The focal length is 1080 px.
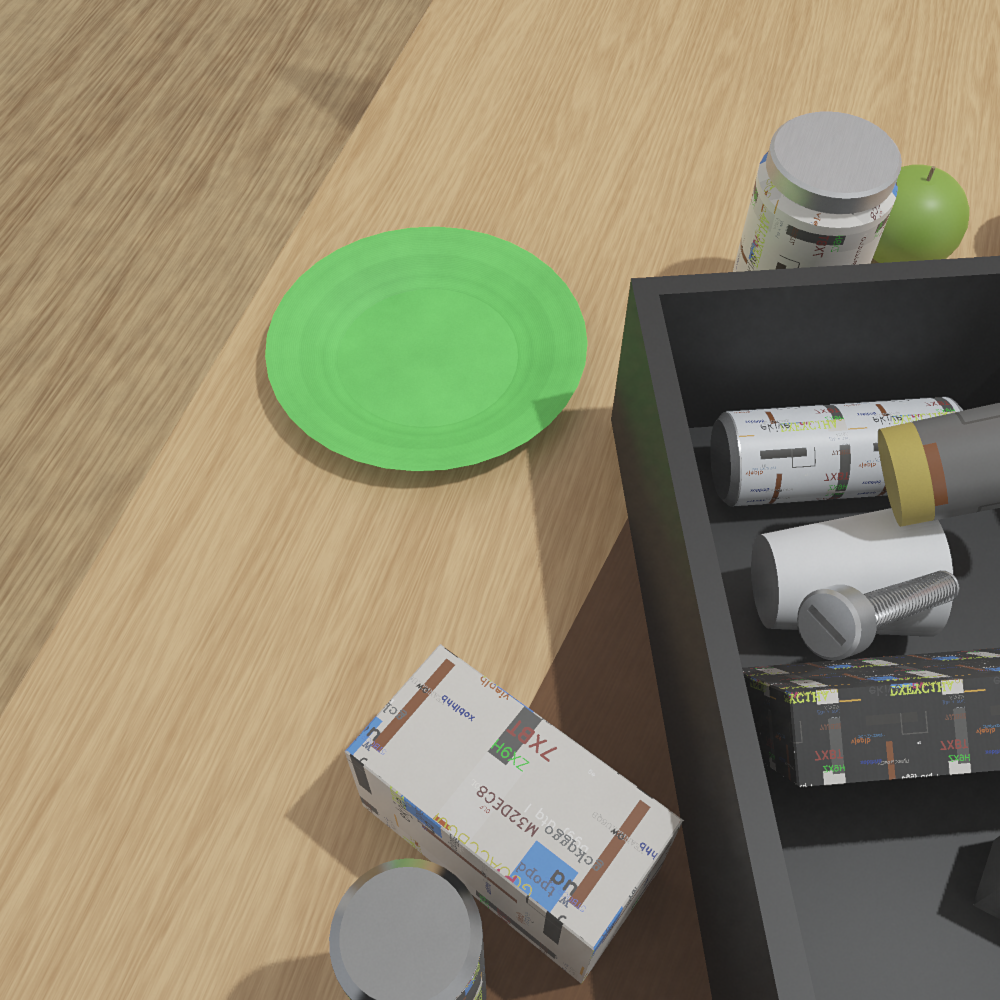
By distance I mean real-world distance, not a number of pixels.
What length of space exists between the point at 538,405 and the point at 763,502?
144mm

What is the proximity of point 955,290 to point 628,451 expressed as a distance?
19.0 centimetres

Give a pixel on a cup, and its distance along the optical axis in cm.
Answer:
(849, 561), 53.1 cm

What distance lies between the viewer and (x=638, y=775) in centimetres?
53.9

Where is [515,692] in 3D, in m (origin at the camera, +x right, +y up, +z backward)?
(0.008, -0.100, -0.564)

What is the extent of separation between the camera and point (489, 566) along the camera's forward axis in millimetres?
605

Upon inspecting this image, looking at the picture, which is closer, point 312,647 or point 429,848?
point 429,848

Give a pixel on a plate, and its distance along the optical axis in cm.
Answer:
[426, 348], 68.7 cm

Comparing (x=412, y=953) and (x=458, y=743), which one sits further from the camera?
(x=458, y=743)

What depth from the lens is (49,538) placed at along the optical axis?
1627 mm

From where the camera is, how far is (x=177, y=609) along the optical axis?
1.938ft

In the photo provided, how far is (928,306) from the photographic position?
1.899ft

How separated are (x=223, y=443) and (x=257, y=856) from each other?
249 millimetres

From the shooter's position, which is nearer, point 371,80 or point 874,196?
point 874,196

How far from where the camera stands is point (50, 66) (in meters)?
2.250

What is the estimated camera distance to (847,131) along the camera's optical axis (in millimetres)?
610

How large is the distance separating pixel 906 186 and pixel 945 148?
0.147m

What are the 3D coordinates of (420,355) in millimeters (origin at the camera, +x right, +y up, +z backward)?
(-50, 91, -684)

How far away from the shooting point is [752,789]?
414 millimetres
